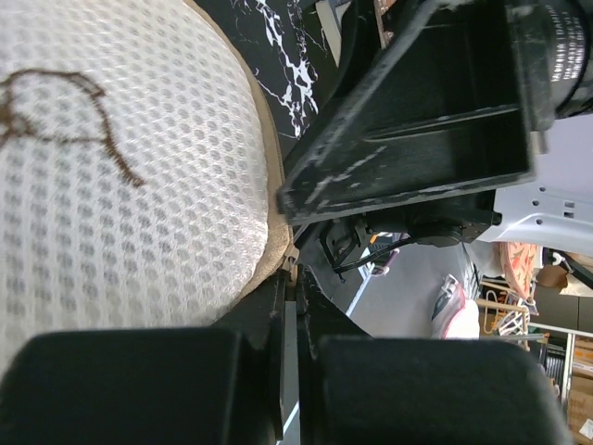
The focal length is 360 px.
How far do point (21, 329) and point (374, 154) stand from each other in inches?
4.62

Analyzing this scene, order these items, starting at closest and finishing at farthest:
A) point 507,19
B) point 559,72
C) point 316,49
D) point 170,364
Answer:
1. point 170,364
2. point 507,19
3. point 559,72
4. point 316,49

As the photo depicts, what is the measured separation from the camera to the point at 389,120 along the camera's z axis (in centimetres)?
12.0

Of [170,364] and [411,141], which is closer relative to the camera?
[170,364]

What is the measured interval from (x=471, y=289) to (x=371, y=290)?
515mm

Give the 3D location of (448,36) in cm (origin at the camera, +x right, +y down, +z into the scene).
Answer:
(5.2, -6.5, 12.2)

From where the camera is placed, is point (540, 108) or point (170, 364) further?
point (540, 108)

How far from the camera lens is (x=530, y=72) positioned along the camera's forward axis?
0.122 m

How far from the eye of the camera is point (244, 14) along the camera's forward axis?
0.306 meters

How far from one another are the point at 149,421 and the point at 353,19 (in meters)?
0.189

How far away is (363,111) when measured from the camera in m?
0.118

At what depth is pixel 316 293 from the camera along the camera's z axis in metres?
0.110

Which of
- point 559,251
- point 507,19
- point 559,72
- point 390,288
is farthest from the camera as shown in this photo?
point 559,251

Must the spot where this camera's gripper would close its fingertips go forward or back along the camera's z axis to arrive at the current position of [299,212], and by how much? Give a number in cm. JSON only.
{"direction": "back", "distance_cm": 3.4}

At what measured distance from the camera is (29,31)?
0.123 m

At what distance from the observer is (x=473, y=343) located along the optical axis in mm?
35

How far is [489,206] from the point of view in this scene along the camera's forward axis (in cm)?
34.9

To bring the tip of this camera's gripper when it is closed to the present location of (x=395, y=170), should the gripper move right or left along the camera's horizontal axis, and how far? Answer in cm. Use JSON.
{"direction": "right", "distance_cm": 3.4}

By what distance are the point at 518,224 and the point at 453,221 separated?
0.059 meters

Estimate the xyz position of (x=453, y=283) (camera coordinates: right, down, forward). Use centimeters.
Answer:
(30.7, 11.3, 71.0)

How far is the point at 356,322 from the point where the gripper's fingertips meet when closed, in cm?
6.3

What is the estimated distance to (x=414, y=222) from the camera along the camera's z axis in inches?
15.31

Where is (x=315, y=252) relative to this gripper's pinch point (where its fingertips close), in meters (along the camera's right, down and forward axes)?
(0.021, 0.010, 0.242)

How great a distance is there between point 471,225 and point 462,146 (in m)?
0.259

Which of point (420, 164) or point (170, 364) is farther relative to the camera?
point (420, 164)

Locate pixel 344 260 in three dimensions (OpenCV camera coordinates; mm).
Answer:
(54, 41, 421)

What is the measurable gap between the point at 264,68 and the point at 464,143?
249mm
